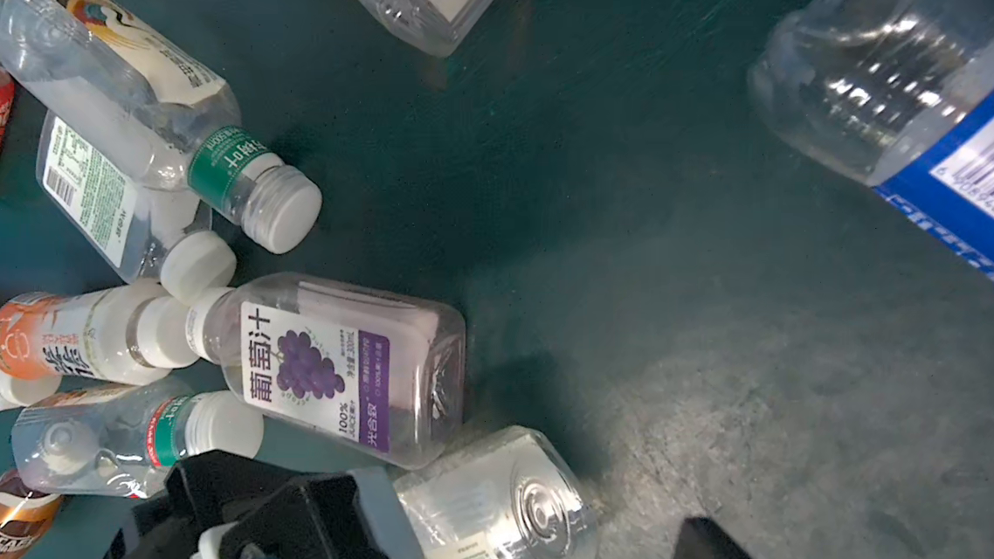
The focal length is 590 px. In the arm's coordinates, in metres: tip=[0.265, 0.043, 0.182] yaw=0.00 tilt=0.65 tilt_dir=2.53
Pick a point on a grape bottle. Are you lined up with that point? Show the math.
Grape bottle: pixel (344, 358)
Going straight down, the gripper lands at: (636, 306)
Gap right in the picture ~ -0.119 m
Gap up in the picture ~ -0.030 m
Picture right, in the arm's axes = (cos(yaw), sin(yaw)) = (cos(0.00), sin(0.00)) = (1.000, 0.000)
Picture up, in the arm's axes = (-sin(yaw), cos(yaw)) = (0.000, 1.000)
Move = gap right * picture right + gap up * picture up = -0.119 * (1.000, 0.000) + (-0.030) * (0.000, 1.000) = (-0.119, -0.030) m
New position = tip + move = (0.265, 0.043) + (-0.119, -0.030) = (0.146, 0.013) m
Length of the move = sqrt((-0.119)**2 + (-0.030)**2) = 0.123 m
Lined up (within 0.02 m)? 0.123 >= 0.02, so no
